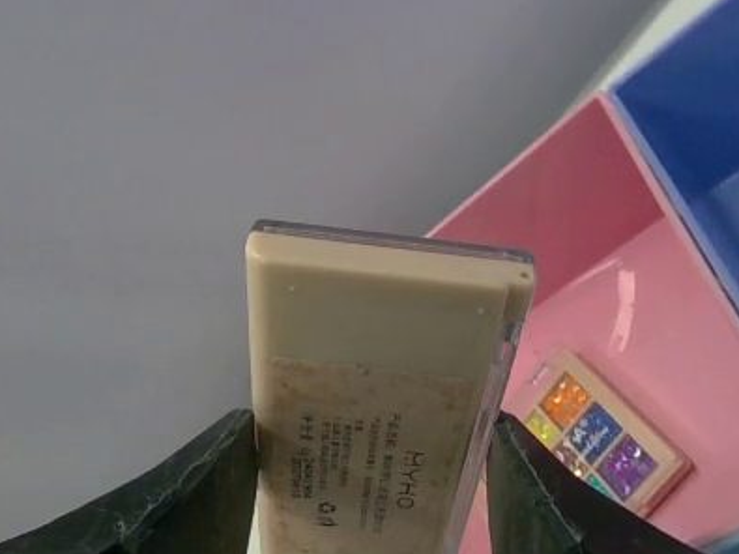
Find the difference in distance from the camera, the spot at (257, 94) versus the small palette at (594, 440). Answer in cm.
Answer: How much farther the spot at (257, 94) is than the small palette at (594, 440) from the camera: 9.4 cm.
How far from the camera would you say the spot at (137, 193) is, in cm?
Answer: In camera coordinates, the spot at (137, 193) has a depth of 36.1 cm.
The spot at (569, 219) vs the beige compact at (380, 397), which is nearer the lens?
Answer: Of the spot at (569, 219) and the beige compact at (380, 397), the lower depth value goes to the beige compact at (380, 397).
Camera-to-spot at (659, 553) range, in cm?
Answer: From where the picture was taken, the spot at (659, 553) is about 7.6 cm away.
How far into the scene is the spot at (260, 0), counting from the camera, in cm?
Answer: From the viewpoint of this photo, the spot at (260, 0) is 33.7 cm away.
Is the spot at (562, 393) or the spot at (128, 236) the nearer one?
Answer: Of the two, the spot at (562, 393) and the spot at (128, 236), the one nearest the camera is the spot at (562, 393).
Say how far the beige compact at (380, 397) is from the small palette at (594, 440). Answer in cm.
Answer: The vector from the beige compact at (380, 397) to the small palette at (594, 440) has a length of 16.0 cm.
